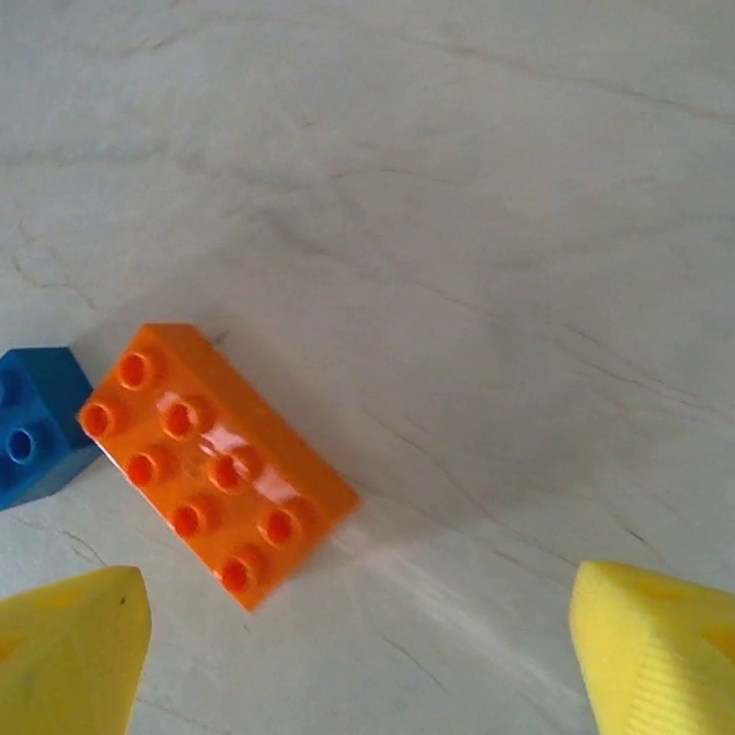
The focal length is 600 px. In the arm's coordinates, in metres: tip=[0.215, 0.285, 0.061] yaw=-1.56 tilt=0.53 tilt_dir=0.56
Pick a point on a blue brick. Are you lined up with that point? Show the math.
Blue brick: pixel (20, 437)
Where the gripper would land: (418, 518)
Offset right in the image ≈ -0.096 m
Offset up in the image ≈ 0.019 m
Image right, in the arm's axes = (cos(yaw), sin(yaw)) = (cos(-1.56), sin(-1.56)) = (0.011, -1.000)
Image up, in the arm's axes = (-sin(yaw), cos(yaw)) = (1.000, 0.011)
Move = offset right × image right + offset up × image up = -0.096 × (0.011, -1.000) + 0.019 × (1.000, 0.011) = (0.018, 0.096) m
Target = tip + move = (0.215, 0.285) + (0.018, 0.096) = (0.233, 0.381) m
Length of the move = √(0.018² + 0.096²) = 0.098 m
Lined up (within 0.02 m)? 0.098 ≥ 0.02, so no
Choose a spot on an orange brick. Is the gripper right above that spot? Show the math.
Orange brick: pixel (221, 466)
Where the gripper would land: (418, 518)
Offset right in the image ≈ -0.039 m
Offset up in the image ≈ 0.014 m
Image right, in the arm's axes = (cos(yaw), sin(yaw)) = (cos(-1.56), sin(-1.56)) = (0.011, -1.000)
Image up, in the arm's axes = (-sin(yaw), cos(yaw)) = (1.000, 0.011)
Move = offset right × image right + offset up × image up = -0.039 × (0.011, -1.000) + 0.014 × (1.000, 0.011) = (0.014, 0.039) m
Target = tip + move = (0.215, 0.285) + (0.014, 0.039) = (0.229, 0.324) m
Length of the move = √(0.014² + 0.039²) = 0.041 m
Lined up (within 0.02 m)? 0.041 ≥ 0.02, so no
